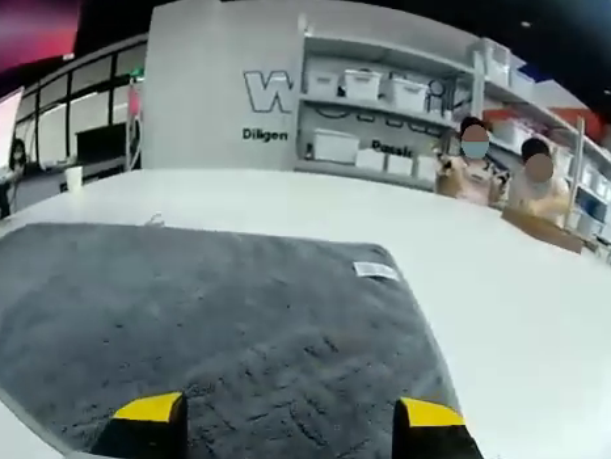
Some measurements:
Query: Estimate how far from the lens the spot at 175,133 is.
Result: 2.644 meters
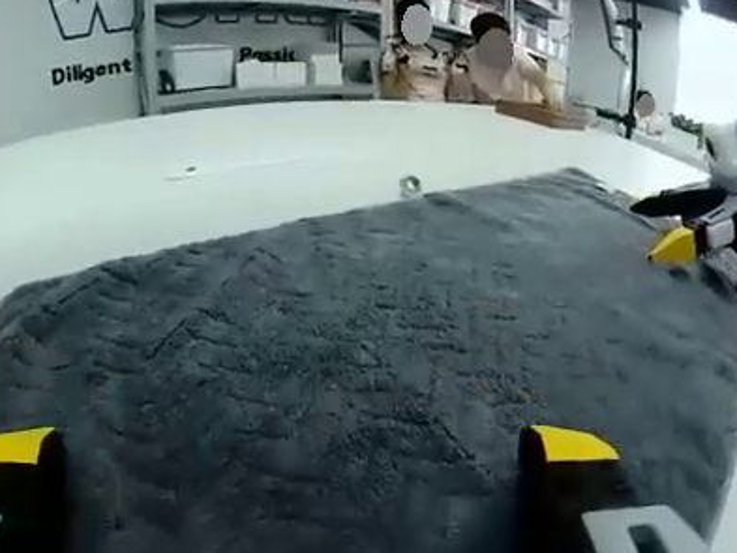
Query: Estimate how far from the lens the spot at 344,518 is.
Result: 0.106 meters
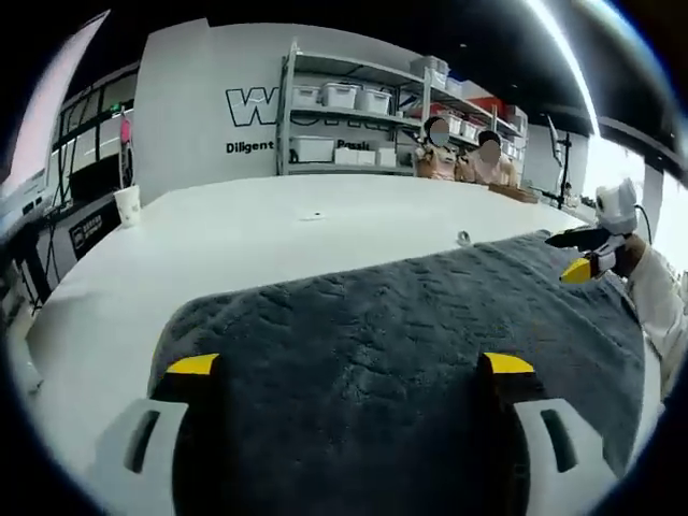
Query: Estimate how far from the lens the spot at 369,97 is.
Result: 1.798 meters
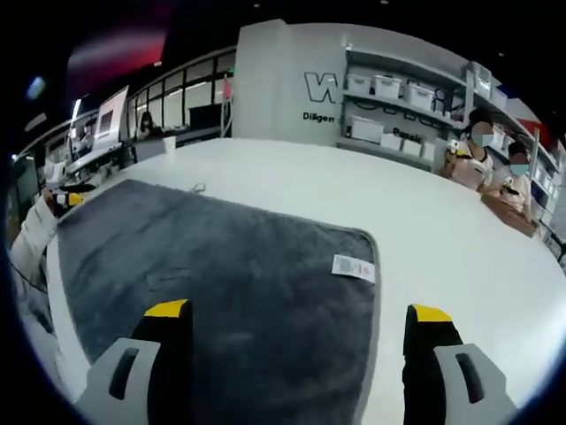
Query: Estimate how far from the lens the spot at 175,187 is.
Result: 0.383 meters
